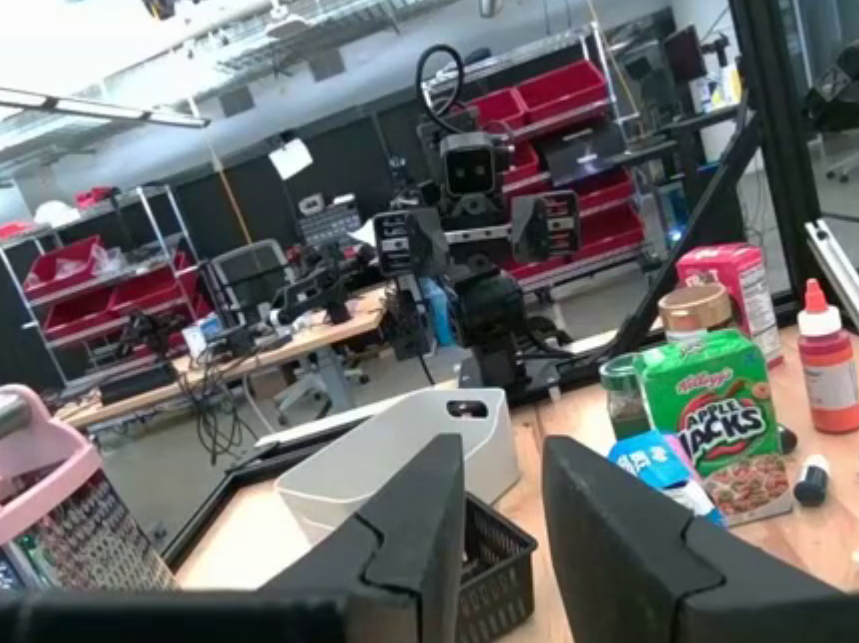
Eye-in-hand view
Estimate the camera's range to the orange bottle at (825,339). 47.8cm
